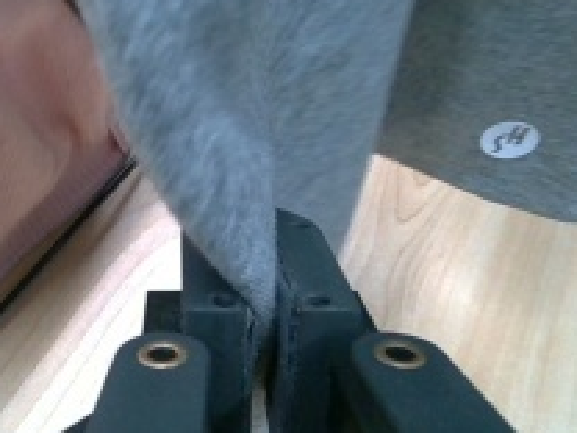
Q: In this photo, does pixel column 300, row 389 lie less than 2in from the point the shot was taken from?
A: No
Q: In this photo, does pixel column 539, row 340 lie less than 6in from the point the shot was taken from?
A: No
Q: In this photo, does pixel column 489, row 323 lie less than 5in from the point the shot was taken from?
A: No
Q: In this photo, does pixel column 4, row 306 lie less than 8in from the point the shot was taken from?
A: No
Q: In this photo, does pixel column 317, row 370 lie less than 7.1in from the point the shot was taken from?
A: Yes
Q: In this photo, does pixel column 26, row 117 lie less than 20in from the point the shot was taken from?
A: Yes
